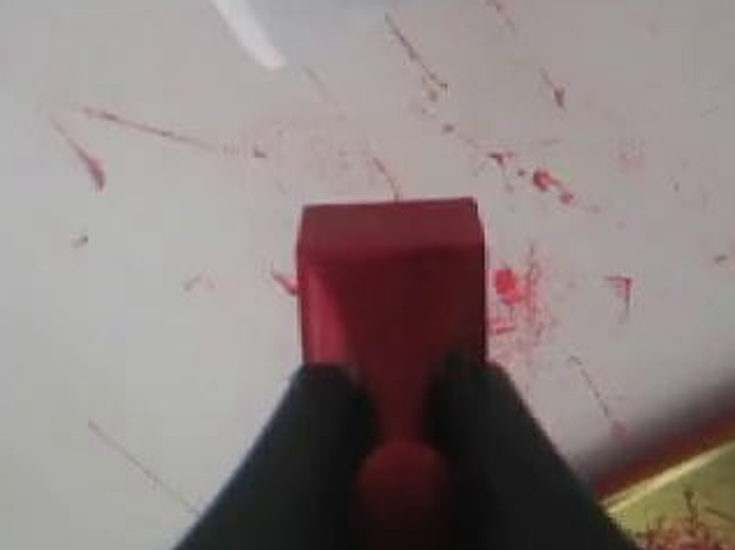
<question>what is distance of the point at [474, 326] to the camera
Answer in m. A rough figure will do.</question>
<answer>0.12</answer>
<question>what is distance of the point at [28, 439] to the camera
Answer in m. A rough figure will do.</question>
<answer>0.23</answer>
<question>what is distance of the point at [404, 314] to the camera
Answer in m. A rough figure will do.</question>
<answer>0.11</answer>
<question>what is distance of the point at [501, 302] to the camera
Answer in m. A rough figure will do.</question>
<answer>0.22</answer>
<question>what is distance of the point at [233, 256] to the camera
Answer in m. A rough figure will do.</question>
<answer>0.22</answer>
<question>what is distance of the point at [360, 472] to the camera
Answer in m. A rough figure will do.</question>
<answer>0.10</answer>
